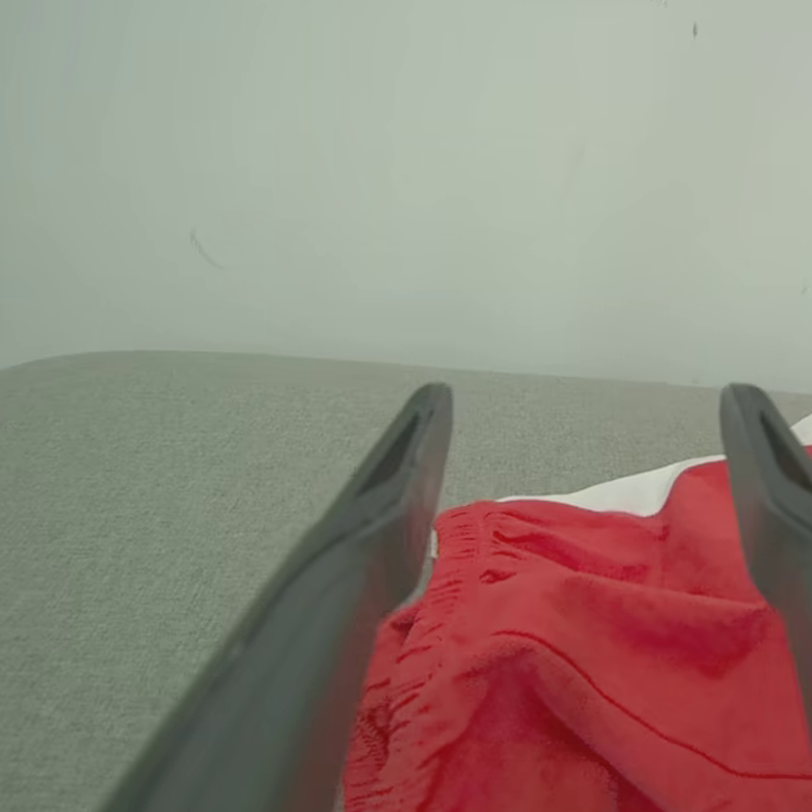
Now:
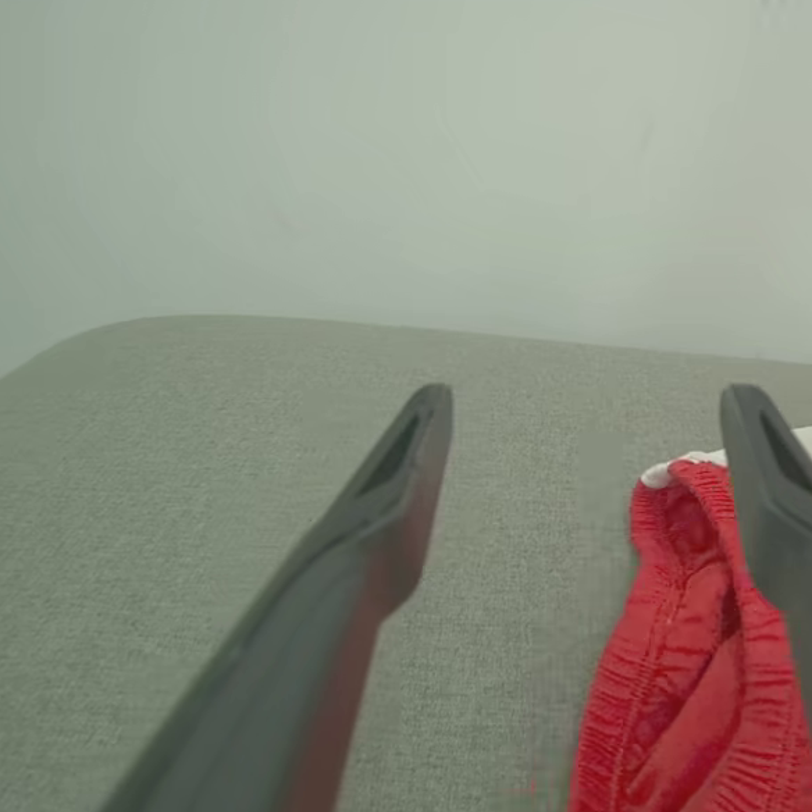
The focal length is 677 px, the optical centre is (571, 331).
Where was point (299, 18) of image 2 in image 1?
[227, 48]
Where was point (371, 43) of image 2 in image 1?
[302, 74]
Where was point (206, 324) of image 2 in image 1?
[126, 361]
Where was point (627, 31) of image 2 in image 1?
[560, 64]
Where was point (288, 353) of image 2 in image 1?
[211, 391]
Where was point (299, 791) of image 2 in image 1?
on the gripper
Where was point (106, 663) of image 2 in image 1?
[0, 730]
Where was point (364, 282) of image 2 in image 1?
[298, 313]
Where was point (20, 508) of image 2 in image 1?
out of view
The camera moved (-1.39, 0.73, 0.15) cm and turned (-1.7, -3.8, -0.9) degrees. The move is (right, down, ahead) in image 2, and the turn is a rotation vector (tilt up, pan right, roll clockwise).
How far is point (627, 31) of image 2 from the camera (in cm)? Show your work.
Same point in image 1: (560, 64)
Lens distortion: small
Corrected for the turn = (560, 64) rotated by (1.7, 3.8, 0.9) degrees = (609, 40)
Disparity in x = 609 - 627 = -18 px
Pixels from centre = 609 - 571 = 38 px
Depth = (focal length × move right - pixels from centre × move ahead) / disparity = (677 × (-1.39) - 38 × 0.15) / (-18) = (-941.03 - 5.7) / (-18) = -946.73 / (-18) = 52.6 cm
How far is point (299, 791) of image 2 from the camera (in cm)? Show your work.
Same point in image 1: it moves with the camera, so can't triangulate
Estimated depth ≈ 5.8 cm
